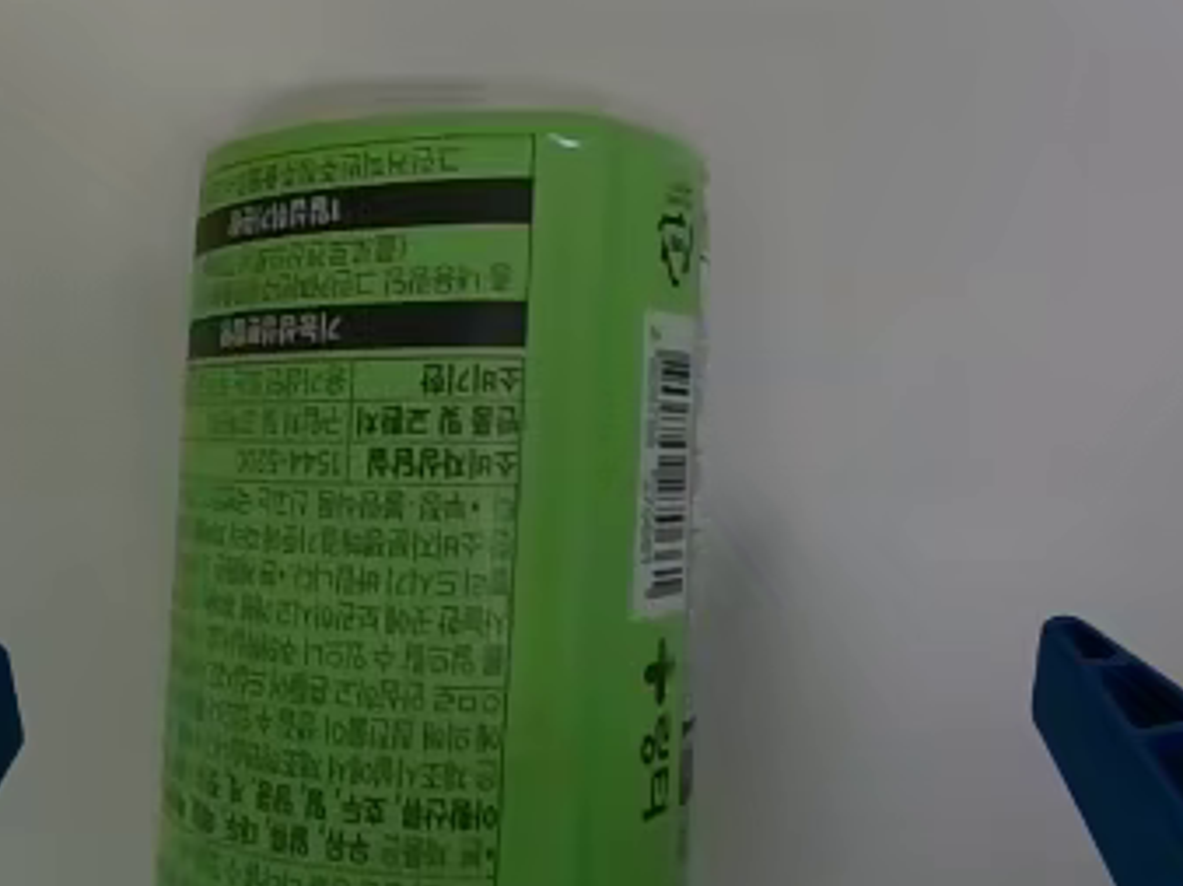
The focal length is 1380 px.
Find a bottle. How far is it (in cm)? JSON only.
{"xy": [425, 800], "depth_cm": 13.9}
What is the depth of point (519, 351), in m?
0.145
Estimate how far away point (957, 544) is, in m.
0.194
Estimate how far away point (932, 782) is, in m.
0.190
